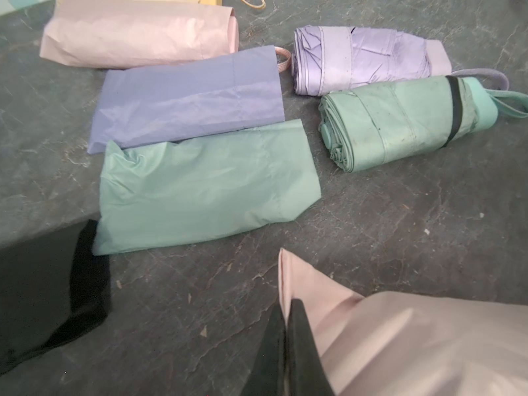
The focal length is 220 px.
[INFO] pixel of the flat lilac sleeve: column 187, row 99
[INFO] flat mint sleeve in view: YES
[INFO] pixel of the lilac umbrella: column 363, row 58
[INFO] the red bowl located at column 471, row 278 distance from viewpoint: can't see any red bowl
